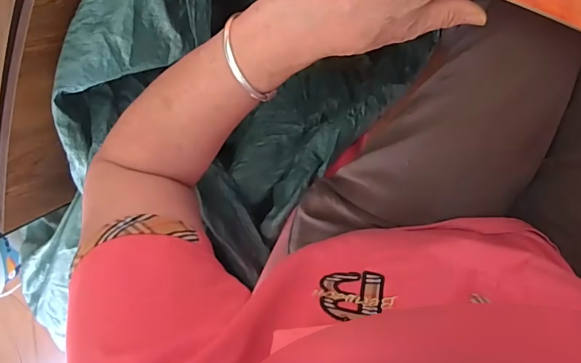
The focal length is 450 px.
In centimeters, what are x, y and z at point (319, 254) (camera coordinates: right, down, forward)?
(1.8, 4.9, 29.4)

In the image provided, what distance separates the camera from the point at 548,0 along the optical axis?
9.90 inches

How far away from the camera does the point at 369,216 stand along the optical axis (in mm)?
424

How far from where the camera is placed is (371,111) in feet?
2.03

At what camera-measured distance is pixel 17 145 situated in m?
0.48

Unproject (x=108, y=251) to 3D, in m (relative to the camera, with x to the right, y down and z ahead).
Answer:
(-0.109, 0.046, 0.257)

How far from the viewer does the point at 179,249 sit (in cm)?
27.4

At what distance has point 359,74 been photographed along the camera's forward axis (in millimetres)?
675

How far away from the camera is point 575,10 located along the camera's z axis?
0.25 m

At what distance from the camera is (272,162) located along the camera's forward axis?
2.194 ft

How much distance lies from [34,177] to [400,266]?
0.49 meters

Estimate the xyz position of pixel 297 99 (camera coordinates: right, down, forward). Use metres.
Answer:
(0.011, -0.127, 0.694)

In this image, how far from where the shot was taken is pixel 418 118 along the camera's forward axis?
0.38 metres
